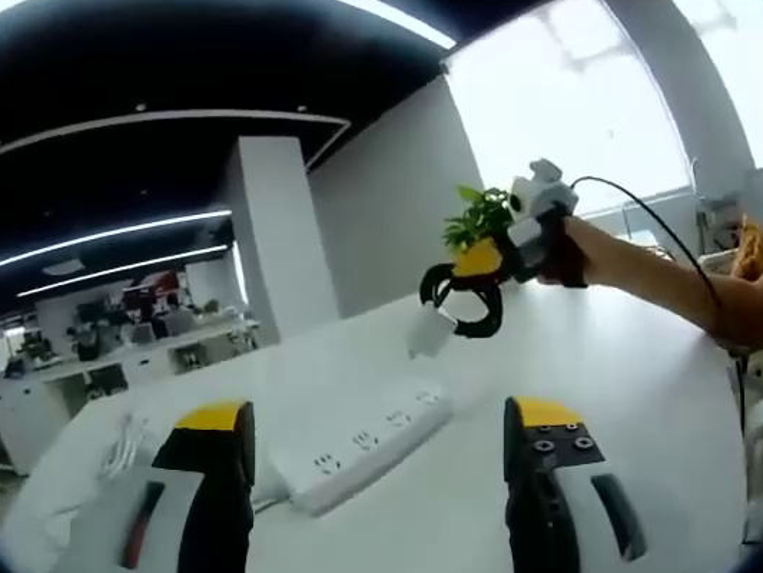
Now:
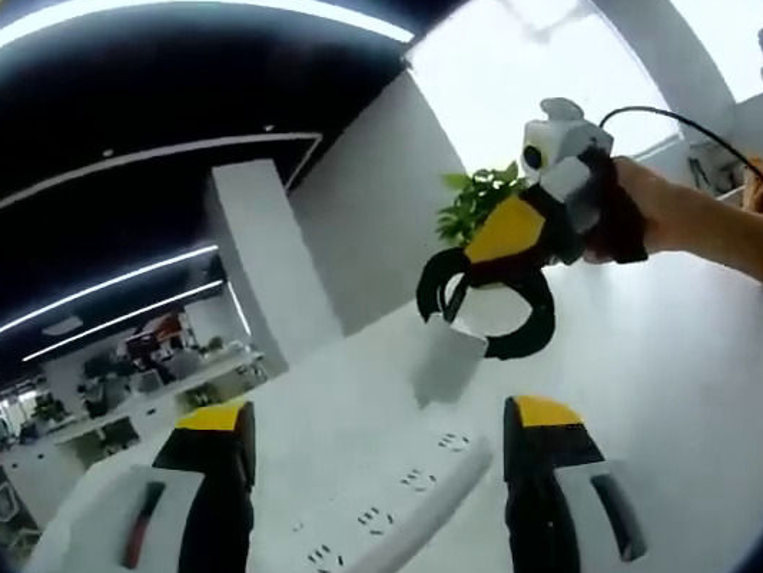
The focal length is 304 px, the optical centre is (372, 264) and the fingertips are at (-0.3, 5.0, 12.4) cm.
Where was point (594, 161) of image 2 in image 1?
[548, 221]
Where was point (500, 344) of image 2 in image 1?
[466, 327]
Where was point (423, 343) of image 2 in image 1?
[417, 316]
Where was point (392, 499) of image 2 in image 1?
[378, 428]
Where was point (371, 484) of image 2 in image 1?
[362, 417]
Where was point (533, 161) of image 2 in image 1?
[515, 206]
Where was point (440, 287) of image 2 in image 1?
[434, 285]
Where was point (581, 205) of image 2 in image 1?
[534, 248]
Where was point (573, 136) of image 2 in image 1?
[545, 196]
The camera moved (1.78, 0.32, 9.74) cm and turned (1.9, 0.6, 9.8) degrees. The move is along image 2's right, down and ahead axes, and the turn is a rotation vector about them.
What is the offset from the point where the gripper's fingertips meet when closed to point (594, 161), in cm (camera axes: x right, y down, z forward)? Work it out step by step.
Match in image 1: (548, 221)
Lens distortion: too large to triangulate
Estimated depth ≈ 15.7 cm
Right of the camera ≈ 15.2 cm
Down from the camera ≈ -7.0 cm
Offset = (right, down, depth) − fingertips = (15.2, -7.0, 15.7) − (-0.3, 5.0, 12.4) = (15.5, -12.0, 3.3) cm
Between the fingers? no
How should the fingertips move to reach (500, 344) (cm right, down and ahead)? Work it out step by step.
Match in image 1: (466, 327)
Lens distortion: too large to triangulate
Estimated depth ≈ 18.1 cm
Right of the camera ≈ 8.4 cm
Down from the camera ≈ 5.2 cm
Offset = (right, down, depth) − fingertips = (8.4, 5.2, 18.1) − (-0.3, 5.0, 12.4) = (8.7, 0.2, 5.7) cm
Between the fingers? no
